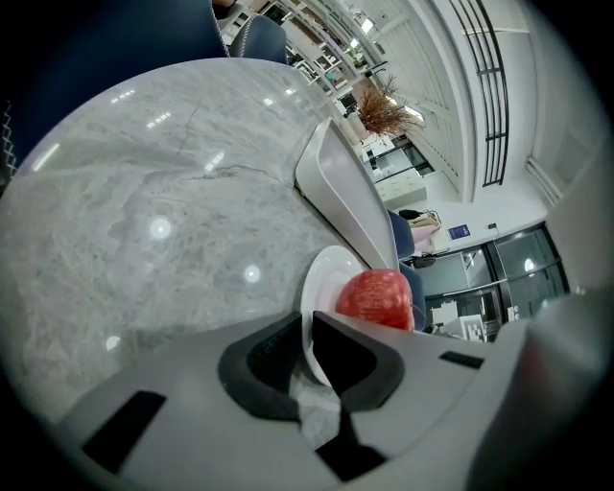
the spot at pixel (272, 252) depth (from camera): 10.2 cm
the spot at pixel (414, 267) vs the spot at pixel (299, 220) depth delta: 211.3 cm
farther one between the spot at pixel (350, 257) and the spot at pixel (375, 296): The spot at pixel (350, 257)
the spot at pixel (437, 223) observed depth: 204.1 cm
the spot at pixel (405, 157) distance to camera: 288.5 cm
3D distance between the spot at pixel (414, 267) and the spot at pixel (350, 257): 285.7 cm
